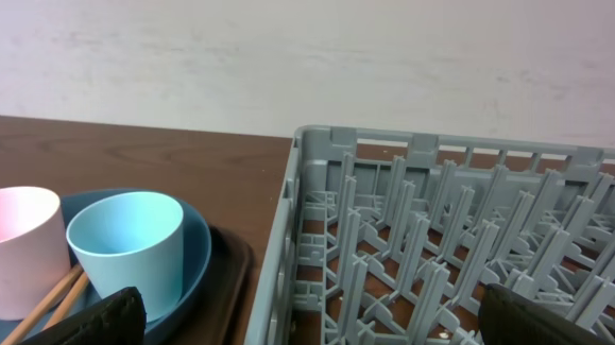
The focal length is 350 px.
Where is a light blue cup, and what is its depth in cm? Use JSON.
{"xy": [123, 233], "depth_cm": 27.8}
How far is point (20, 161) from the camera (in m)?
0.489
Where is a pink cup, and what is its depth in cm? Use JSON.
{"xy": [17, 249], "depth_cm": 22.7}
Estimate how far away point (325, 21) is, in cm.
52.1
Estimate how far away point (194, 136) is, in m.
0.603
